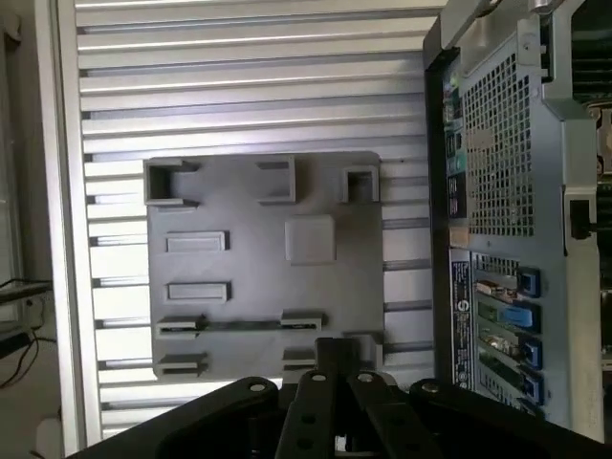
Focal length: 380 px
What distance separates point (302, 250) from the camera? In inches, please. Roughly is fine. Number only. 8
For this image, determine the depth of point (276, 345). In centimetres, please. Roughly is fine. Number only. 35
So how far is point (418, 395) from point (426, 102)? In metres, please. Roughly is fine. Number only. 0.30
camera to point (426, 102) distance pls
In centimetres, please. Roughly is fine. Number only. 34
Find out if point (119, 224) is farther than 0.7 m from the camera No
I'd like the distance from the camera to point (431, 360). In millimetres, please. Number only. 360
